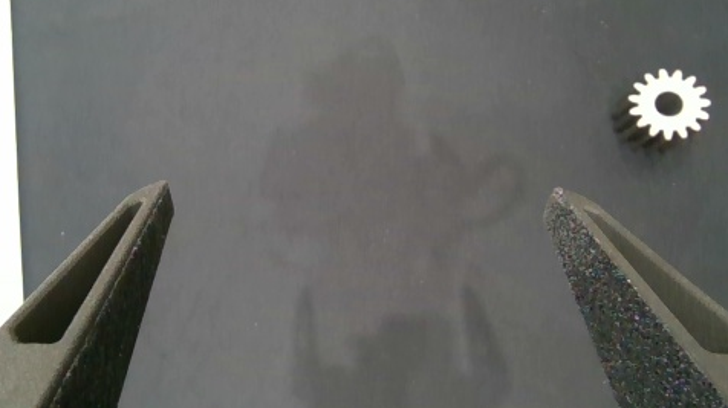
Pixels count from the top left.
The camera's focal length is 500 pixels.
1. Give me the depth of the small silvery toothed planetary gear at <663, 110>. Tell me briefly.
28.8 centimeters, roughly.
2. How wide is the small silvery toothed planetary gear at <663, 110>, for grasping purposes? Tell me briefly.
That'd be about 3.9 centimeters.
